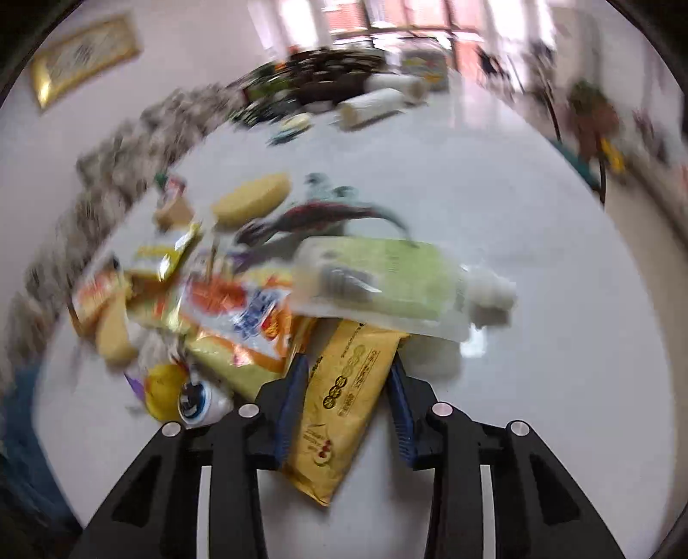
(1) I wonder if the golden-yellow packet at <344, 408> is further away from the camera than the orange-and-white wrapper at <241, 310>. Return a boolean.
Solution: false
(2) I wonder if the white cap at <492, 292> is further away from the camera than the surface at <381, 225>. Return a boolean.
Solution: false
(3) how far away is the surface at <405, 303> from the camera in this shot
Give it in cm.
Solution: 11.8 cm
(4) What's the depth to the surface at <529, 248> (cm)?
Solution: 15.5 cm
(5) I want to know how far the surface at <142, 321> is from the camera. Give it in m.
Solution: 0.182 m
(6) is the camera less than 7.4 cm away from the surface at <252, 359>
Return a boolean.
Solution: false
